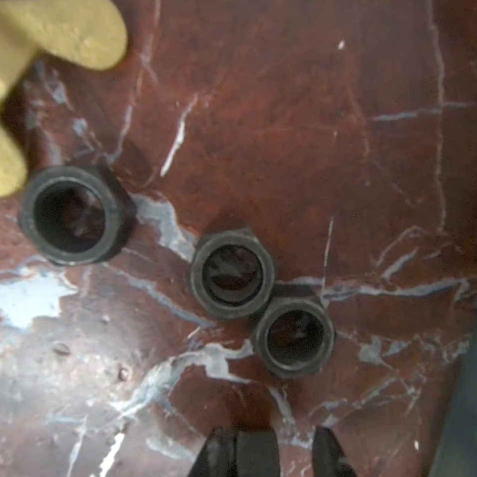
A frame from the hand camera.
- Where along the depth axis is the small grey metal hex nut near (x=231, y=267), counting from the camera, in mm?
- 92 millimeters
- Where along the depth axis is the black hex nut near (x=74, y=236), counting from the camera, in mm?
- 82 millimeters
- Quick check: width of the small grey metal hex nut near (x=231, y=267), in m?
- 0.021 meters
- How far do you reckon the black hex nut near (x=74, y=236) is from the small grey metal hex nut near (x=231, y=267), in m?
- 0.039 meters
